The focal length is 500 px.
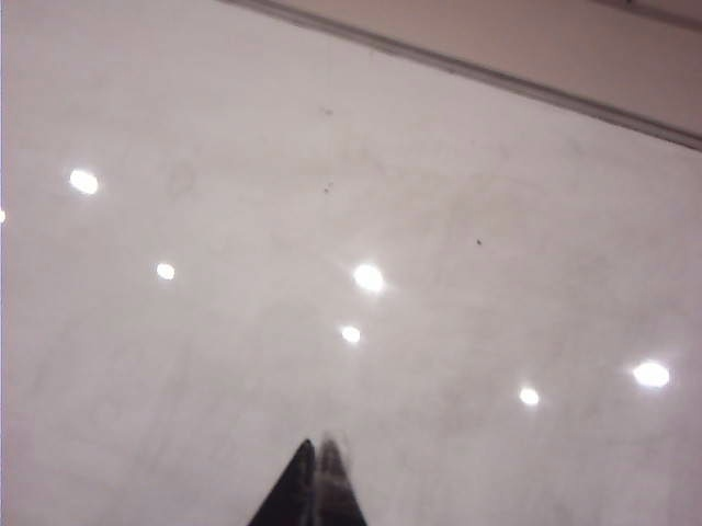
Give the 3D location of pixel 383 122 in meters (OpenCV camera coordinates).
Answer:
(0.023, -0.123, 0.439)

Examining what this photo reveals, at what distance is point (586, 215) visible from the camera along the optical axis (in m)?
0.42

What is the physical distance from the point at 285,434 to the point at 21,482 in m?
0.17

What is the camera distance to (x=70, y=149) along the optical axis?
1.342 ft

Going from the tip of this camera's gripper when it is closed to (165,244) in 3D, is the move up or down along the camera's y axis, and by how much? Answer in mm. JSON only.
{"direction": "up", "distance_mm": 50}

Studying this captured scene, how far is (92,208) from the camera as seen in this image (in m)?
0.39

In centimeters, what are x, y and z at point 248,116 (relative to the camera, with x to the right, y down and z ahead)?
(-9.4, -12.5, 43.2)

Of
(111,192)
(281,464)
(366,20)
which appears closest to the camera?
(281,464)

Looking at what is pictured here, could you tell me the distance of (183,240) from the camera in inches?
15.29

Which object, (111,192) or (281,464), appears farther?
(111,192)

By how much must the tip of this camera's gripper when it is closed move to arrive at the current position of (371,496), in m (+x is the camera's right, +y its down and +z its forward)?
(0.018, 0.121, 0.240)

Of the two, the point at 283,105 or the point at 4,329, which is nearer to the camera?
the point at 4,329

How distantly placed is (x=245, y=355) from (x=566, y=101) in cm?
35.9

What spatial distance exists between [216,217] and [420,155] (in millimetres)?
179

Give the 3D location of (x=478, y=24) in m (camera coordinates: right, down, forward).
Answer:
(0.116, -0.227, 0.480)

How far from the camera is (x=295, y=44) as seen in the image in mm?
463

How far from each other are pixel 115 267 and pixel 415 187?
0.798 ft

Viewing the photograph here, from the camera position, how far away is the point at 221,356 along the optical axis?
1.179ft

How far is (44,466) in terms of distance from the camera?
1.080ft

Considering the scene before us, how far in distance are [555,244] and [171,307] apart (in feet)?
1.00

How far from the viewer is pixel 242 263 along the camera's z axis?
1.264 ft

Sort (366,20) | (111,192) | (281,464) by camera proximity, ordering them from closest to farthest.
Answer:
(281,464), (111,192), (366,20)

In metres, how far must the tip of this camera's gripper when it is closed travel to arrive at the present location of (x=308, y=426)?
0.27

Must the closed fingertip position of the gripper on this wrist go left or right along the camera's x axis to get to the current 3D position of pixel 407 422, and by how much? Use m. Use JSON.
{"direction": "right", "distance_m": 0.044}

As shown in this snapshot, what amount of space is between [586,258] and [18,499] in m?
0.44

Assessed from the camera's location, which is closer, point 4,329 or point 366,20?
point 4,329

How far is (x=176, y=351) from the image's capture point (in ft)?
1.18
